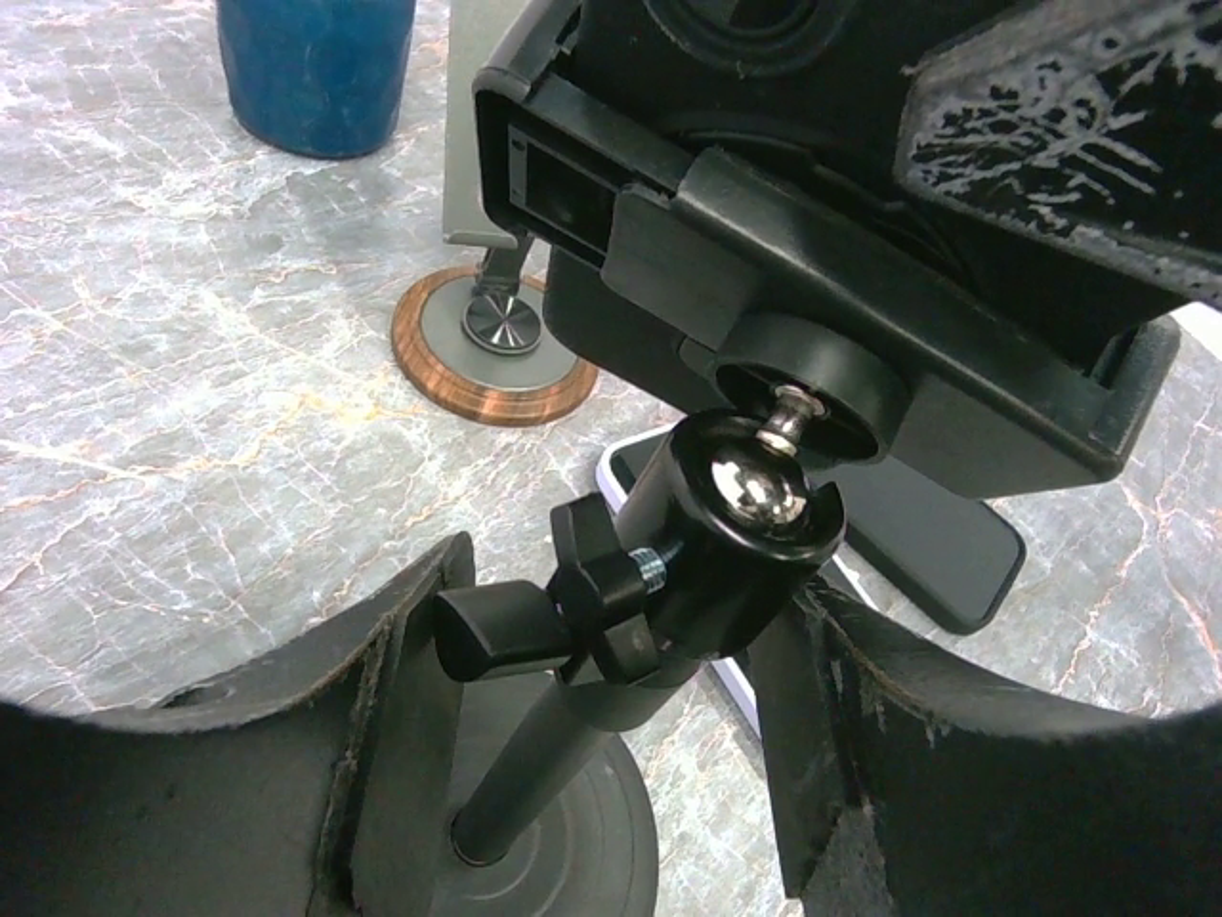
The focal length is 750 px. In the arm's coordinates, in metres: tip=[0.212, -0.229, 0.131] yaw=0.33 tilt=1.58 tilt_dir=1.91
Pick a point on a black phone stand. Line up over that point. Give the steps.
Black phone stand: at (755, 505)
Going straight down, the gripper lands at: (613, 554)
Offset right in the image ~ 0.002 m
Offset up in the image ~ -0.025 m (measured parallel to the ground, though from here the point appears above the landing spot)
Image right, in the arm's axes = (cos(yaw), sin(yaw)) = (cos(0.33), sin(0.33)) = (0.946, 0.324)
Image up, in the arm's axes = (-sin(yaw), cos(yaw)) = (-0.324, 0.946)
Move = offset right * image right + offset up * image up = 0.002 * (0.946, 0.324) + (-0.025) * (-0.324, 0.946) = (0.010, -0.023) m
Target = tip + move = (0.212, -0.229) + (0.010, -0.023) = (0.222, -0.252) m
Distance to move = sqrt(0.010**2 + (-0.023)**2) = 0.025 m
Already lined up (within 0.02 m)? 0.025 >= 0.02, so no
